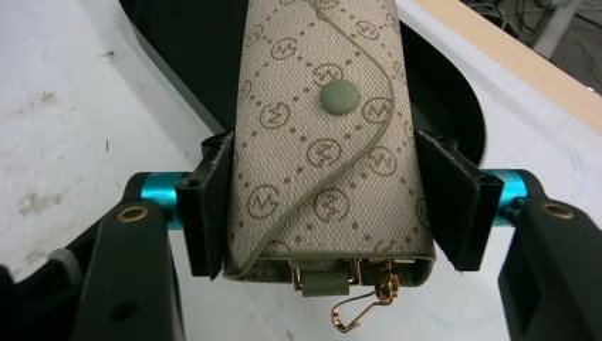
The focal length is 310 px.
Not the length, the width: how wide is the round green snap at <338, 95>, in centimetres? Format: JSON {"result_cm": 1.1}
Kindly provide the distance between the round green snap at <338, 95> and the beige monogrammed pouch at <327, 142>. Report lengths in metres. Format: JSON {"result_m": 0.014}
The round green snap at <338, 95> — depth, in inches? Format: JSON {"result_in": 3.4}
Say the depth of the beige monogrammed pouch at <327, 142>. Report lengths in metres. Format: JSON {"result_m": 0.086}
